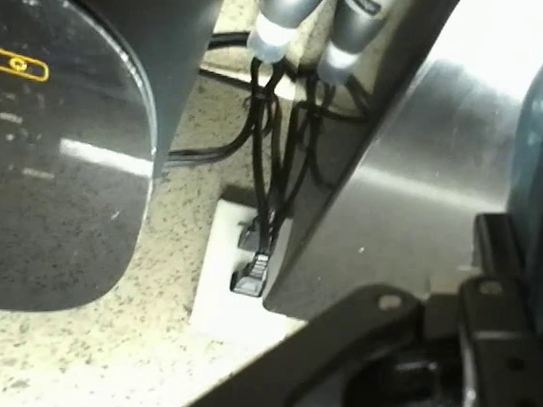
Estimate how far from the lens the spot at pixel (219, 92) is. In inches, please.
26.6
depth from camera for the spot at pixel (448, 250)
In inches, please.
15.5
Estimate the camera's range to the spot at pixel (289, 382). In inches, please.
4.0
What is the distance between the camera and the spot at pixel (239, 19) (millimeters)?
639
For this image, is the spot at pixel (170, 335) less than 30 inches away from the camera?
yes
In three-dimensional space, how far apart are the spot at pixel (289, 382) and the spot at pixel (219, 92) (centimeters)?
59.0
